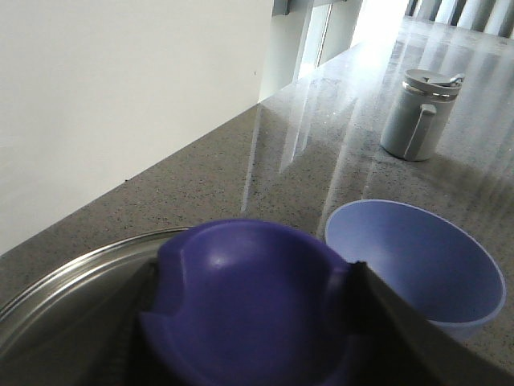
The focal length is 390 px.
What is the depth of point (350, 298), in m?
0.110
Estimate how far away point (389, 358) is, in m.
0.091
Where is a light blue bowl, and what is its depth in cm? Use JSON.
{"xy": [427, 259], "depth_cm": 40.4}
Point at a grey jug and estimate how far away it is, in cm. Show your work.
Location: (423, 104)
Opposite edges: (402, 158), (435, 73)
Span in pixels = sqrt((435 - 402)^2 + (158 - 73)^2) = 91 px
Actual span ≈ 13.9 cm
Distance from the camera = focal length * actual span / span in pixels = 390 * 13.9 / 91 = 59.6 cm
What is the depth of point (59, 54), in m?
0.328
